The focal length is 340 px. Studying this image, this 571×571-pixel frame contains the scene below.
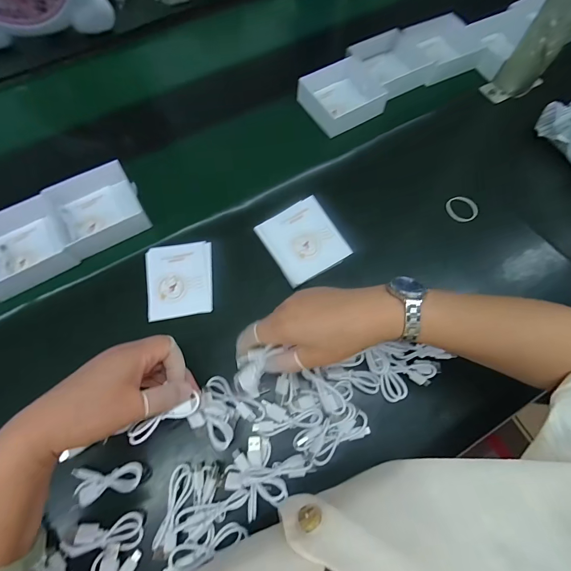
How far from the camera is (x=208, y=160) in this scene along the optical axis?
1.692 ft

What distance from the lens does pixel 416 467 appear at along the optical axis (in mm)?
248

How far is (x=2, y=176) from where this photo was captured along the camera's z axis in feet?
2.320

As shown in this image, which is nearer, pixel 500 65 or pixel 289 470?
pixel 289 470

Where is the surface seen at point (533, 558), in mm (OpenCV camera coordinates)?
(120, 132, 162)

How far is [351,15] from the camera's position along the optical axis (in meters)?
0.764

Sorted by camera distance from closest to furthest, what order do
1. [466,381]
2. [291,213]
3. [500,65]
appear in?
[466,381], [291,213], [500,65]

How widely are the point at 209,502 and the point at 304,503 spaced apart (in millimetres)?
115

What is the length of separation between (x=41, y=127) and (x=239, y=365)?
0.712 metres

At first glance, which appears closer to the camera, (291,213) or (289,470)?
(289,470)

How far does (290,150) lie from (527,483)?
0.475 metres

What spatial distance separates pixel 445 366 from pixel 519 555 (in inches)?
8.58

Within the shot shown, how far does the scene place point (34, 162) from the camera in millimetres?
720

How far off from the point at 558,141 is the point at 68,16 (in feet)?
2.556

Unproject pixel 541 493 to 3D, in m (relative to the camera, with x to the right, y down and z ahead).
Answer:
(0.136, 0.111, 0.178)

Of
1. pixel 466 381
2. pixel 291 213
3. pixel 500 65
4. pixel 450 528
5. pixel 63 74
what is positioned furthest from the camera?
pixel 63 74

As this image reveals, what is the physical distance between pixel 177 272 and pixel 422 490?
0.333 metres

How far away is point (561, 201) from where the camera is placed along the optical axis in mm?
479

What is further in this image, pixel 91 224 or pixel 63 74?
pixel 63 74

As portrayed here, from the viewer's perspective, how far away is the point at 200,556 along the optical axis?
0.304 meters

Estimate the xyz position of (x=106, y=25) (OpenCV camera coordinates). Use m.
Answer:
(-0.304, -0.442, 0.570)

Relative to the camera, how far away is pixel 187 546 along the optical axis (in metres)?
0.306

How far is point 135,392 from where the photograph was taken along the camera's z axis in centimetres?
26.5
